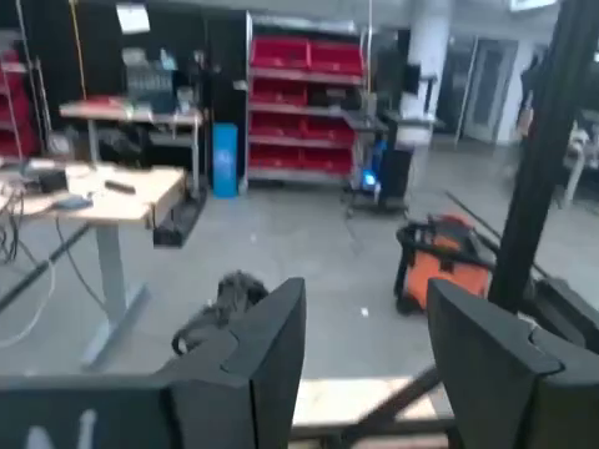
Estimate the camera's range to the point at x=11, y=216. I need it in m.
1.507 m
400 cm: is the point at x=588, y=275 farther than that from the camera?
nope
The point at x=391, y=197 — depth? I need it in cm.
353.4 cm
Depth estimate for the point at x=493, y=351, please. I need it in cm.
6.9 cm
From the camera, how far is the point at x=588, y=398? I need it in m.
0.047 m
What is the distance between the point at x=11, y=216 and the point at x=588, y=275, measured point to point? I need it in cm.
345.9 cm
